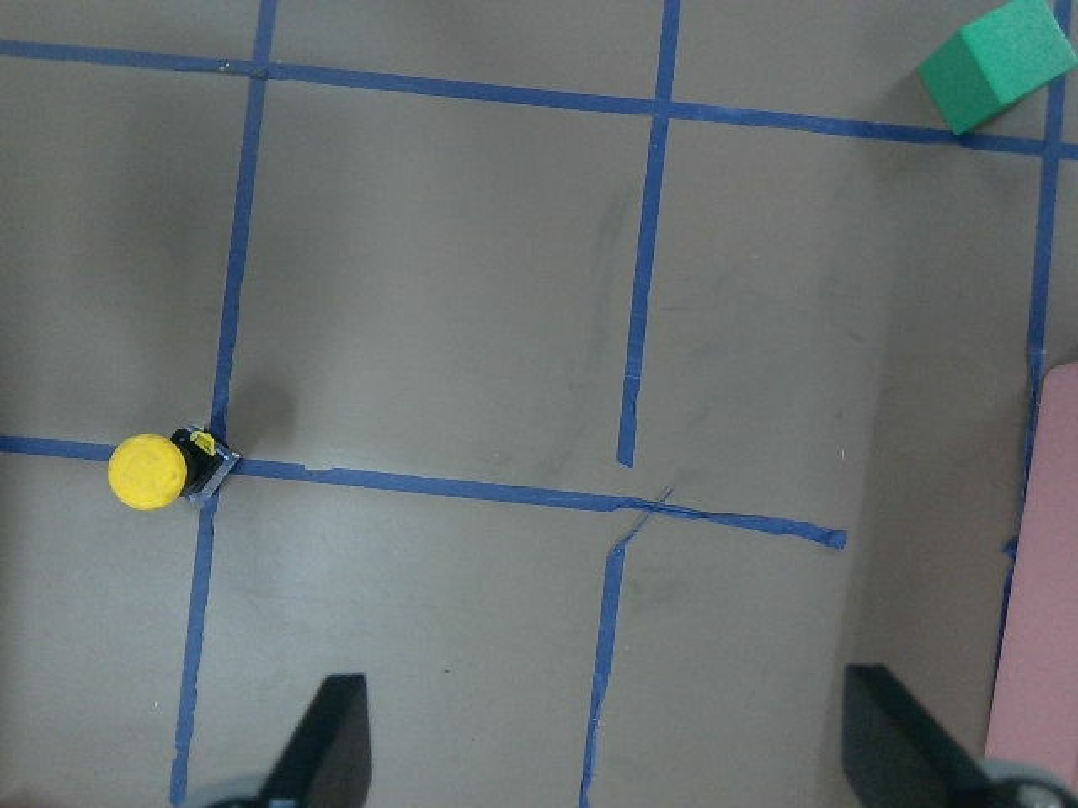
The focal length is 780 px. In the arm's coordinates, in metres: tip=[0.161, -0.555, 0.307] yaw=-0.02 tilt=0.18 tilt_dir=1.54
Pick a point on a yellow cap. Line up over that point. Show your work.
Yellow cap: at (147, 467)
Where the gripper would land: (565, 538)
Offset right in the picture ≈ -0.213 m
Offset up in the picture ≈ 0.047 m
Picture right, in the arm's axes = (cos(yaw), sin(yaw)) = (cos(-0.02), sin(-0.02)) = (1.000, -0.020)
Picture up, in the arm's axes = (-sin(yaw), cos(yaw)) = (0.020, 1.000)
Move = offset right · picture right + offset up · picture up = -0.213 · (1.000, -0.020) + 0.047 · (0.020, 1.000) = (-0.212, 0.051) m
Goal = tip + move = (0.161, -0.555) + (-0.212, 0.051) = (-0.051, -0.504) m
Length of the move = √((-0.212)² + 0.051²) = 0.218 m
Lined up before moving (within 0.02 m)? 0.218 ≥ 0.02, so no
